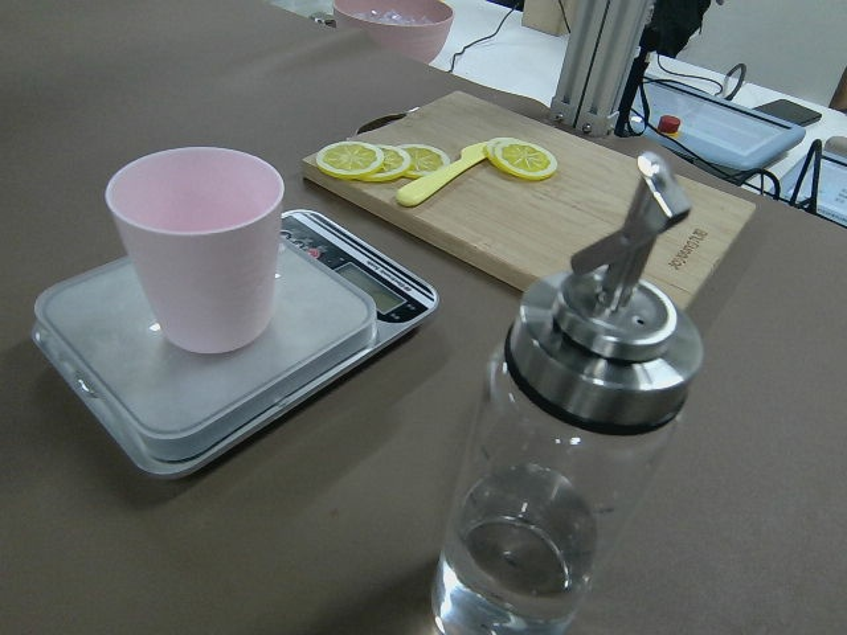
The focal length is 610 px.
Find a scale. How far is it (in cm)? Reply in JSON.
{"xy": [175, 406], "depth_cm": 29.1}
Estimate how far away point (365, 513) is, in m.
0.300
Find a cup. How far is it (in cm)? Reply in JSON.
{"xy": [195, 211], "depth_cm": 31.7}
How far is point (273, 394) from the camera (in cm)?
31.3
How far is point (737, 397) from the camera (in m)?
0.385
